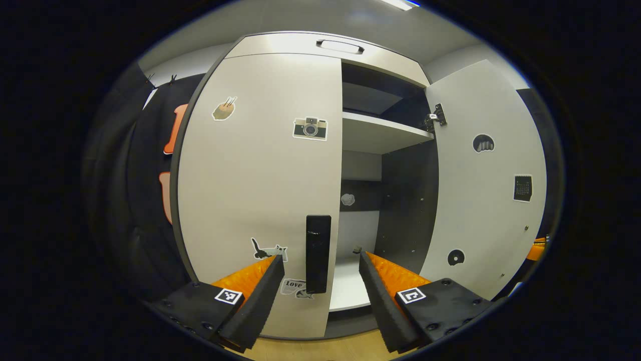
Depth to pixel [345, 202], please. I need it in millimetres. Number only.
570
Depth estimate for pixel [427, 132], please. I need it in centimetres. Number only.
30.1
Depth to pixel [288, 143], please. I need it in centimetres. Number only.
20.7
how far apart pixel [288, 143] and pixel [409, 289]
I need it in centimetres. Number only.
21.9
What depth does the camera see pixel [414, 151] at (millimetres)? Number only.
382
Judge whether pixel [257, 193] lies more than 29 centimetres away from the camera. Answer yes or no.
No
